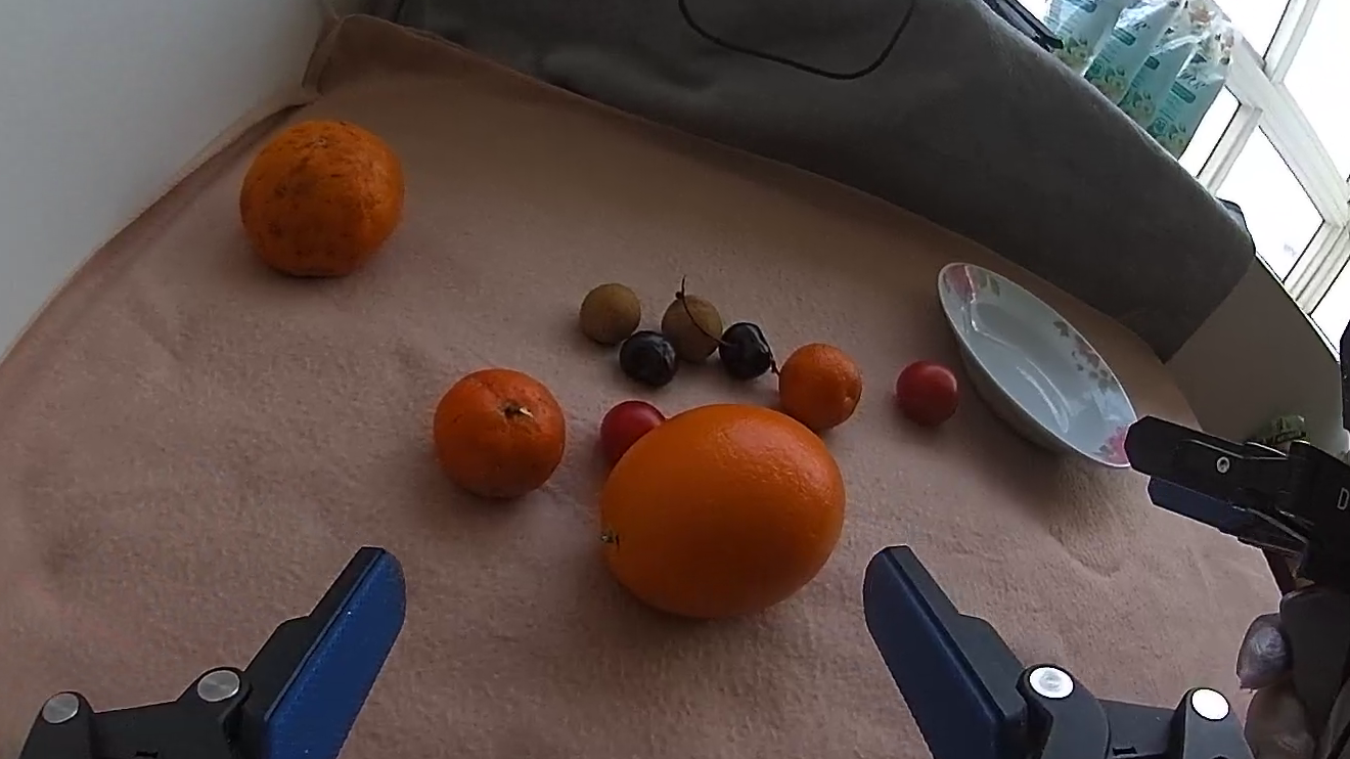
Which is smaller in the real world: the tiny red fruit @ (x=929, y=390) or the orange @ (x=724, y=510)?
The tiny red fruit
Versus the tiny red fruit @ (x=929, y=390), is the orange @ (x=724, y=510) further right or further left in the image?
Left
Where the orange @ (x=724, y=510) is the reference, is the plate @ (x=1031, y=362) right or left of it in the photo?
Right
